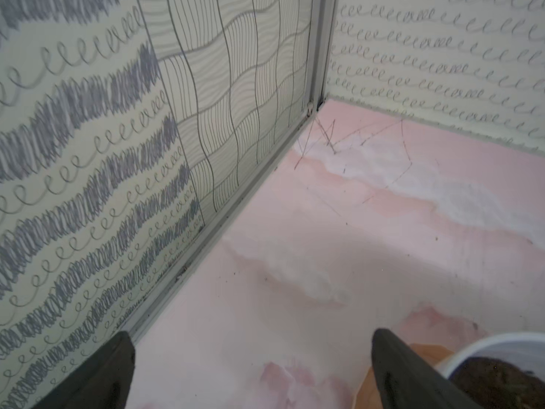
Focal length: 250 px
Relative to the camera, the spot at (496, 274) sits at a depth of 270 mm.
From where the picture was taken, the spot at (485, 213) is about 317 mm away.
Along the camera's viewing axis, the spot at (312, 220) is 310 mm out.
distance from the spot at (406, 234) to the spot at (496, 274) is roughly 85 mm
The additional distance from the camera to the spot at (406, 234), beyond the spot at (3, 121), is 173 mm.
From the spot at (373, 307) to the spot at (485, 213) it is 189 mm.
